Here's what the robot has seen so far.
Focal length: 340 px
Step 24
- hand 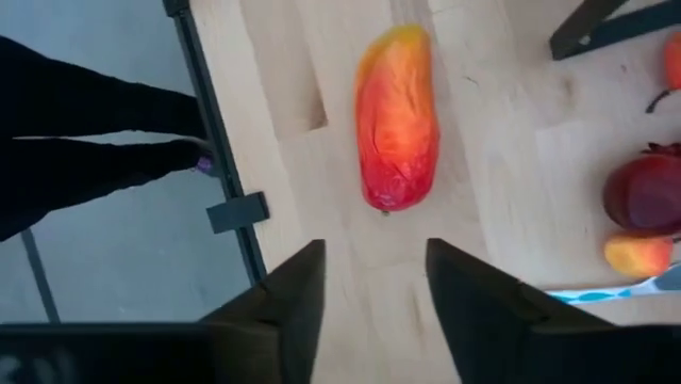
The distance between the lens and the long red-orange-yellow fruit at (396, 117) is 207 millimetres.
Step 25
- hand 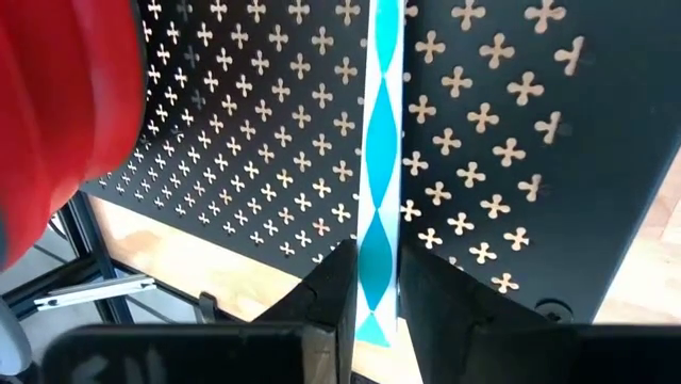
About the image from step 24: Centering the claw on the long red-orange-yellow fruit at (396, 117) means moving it 22 millimetres right and 26 millimetres up.
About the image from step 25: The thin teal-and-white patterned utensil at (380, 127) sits 91 millimetres from the camera.
